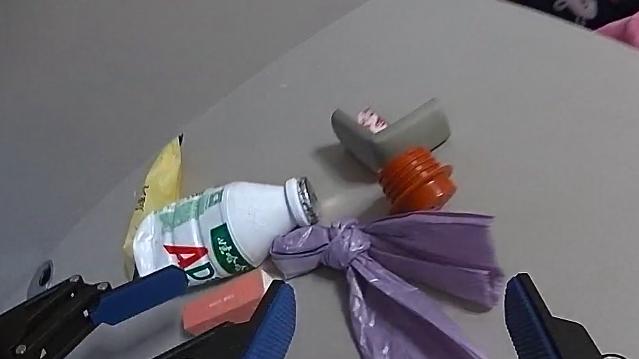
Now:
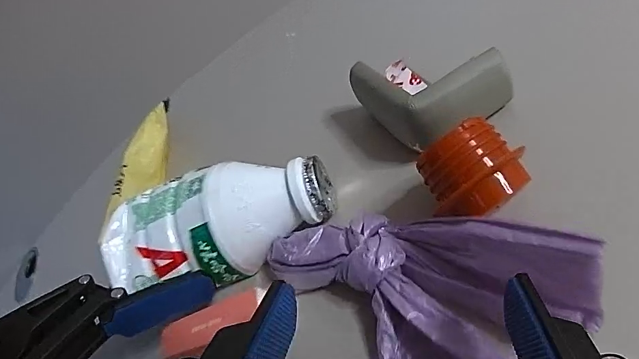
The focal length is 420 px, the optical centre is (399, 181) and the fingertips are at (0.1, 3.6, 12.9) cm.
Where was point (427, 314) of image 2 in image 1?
[384, 280]
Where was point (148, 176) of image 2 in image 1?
[165, 195]
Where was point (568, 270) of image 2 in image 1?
[473, 239]
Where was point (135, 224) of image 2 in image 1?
[162, 228]
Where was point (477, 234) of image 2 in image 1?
[416, 222]
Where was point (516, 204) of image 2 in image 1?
[450, 208]
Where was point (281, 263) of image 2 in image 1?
[281, 254]
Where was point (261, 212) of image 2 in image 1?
[266, 217]
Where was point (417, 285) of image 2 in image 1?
[378, 262]
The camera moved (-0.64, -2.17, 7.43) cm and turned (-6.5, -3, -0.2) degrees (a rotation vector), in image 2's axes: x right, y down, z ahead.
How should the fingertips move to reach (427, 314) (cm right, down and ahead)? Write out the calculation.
Same point in image 1: (384, 280)
Lens distortion: small
Corrected for the turn = (384, 280) rotated by (6.5, 3, 0.2) degrees = (406, 231)
Shift in y = 231 - 314 = -83 px
Pixels from centre = 231 - 181 = 50 px
Depth = (focal length * move down - pixels from centre * move ahead) / shift = (420 * (-2.17) - 50 * 7.43) / (-83) = (-911.4 - 371.5) / (-83) = -1282.9 / (-83) = 15.5 cm
Right of the camera ≈ 1.1 cm
Down from the camera ≈ 5.1 cm
Offset = (right, down, depth) - fingertips = (1.1, 5.1, 15.5) - (0.1, 3.6, 12.9) = (1.0, 1.5, 2.6) cm
Would the fingertips close on that exact spot? no
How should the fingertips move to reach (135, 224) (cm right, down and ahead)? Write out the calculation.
Same point in image 1: (162, 228)
Lens distortion: too large to triangulate
Depth ≈ 20.3 cm
Right of the camera ≈ -14.9 cm
Down from the camera ≈ 2.5 cm
Offset = (right, down, depth) - fingertips = (-14.9, 2.5, 20.3) - (0.1, 3.6, 12.9) = (-15.0, -1.1, 7.4) cm
Would the fingertips close on that exact spot? no
